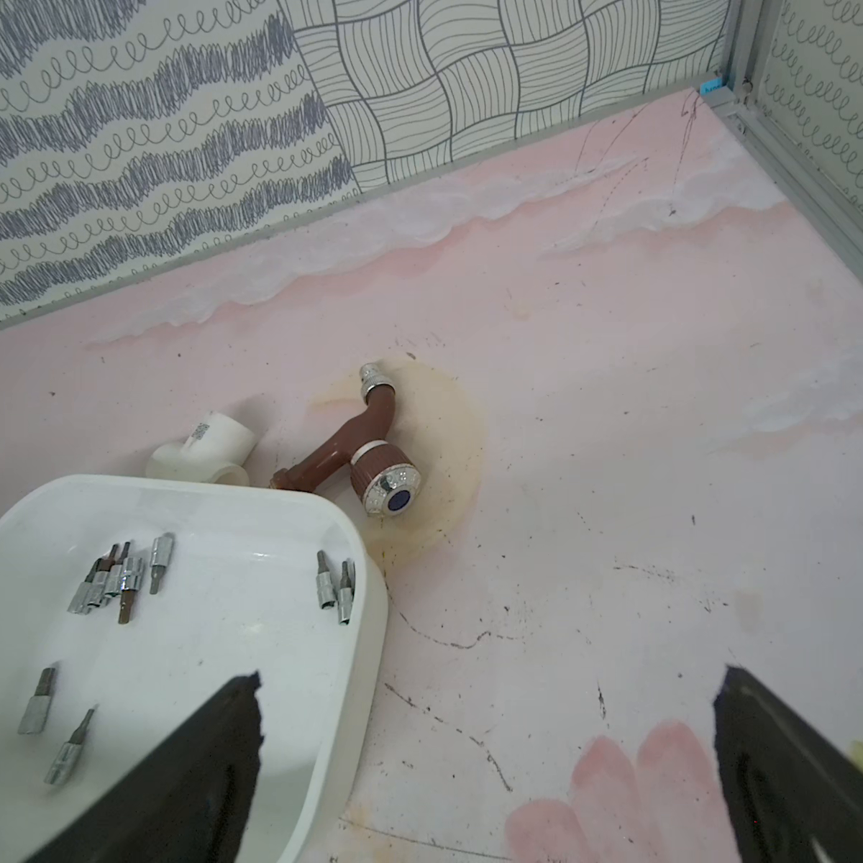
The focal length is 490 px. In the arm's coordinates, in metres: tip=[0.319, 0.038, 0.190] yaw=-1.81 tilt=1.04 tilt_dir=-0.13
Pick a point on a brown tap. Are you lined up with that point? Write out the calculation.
Brown tap: at (375, 454)
Where the gripper would land, going straight down: (550, 731)
Gap right in the image ~ -0.093 m
Gap up in the image ~ 0.133 m
Image right, in the arm's axes = (cos(yaw), sin(yaw)) = (cos(-1.81), sin(-1.81)) = (-0.237, -0.972)
Image up, in the arm's axes = (-sin(yaw), cos(yaw)) = (0.972, -0.237)
Move = gap right * image right + gap up * image up = -0.093 * (-0.237, -0.972) + 0.133 * (0.972, -0.237) = (0.151, 0.059) m
Goal = tip + move = (0.319, 0.038) + (0.151, 0.059) = (0.470, 0.097) m
Length of the move = sqrt(0.151**2 + 0.059**2) = 0.162 m
Lined up (within 0.02 m)? 0.162 >= 0.02, so no
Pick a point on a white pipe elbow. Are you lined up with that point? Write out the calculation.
White pipe elbow: at (206, 451)
Where the gripper would land, going straight down: (550, 731)
Gap right in the image ~ -0.213 m
Gap up in the image ~ 0.146 m
Image right, in the arm's axes = (cos(yaw), sin(yaw)) = (cos(-1.81), sin(-1.81)) = (-0.237, -0.972)
Image up, in the arm's axes = (-sin(yaw), cos(yaw)) = (0.972, -0.237)
Move = gap right * image right + gap up * image up = -0.213 * (-0.237, -0.972) + 0.146 * (0.972, -0.237) = (0.192, 0.172) m
Goal = tip + move = (0.319, 0.038) + (0.192, 0.172) = (0.511, 0.210) m
Length of the move = sqrt(0.192**2 + 0.172**2) = 0.258 m
Lined up (within 0.02 m)? 0.258 >= 0.02, so no
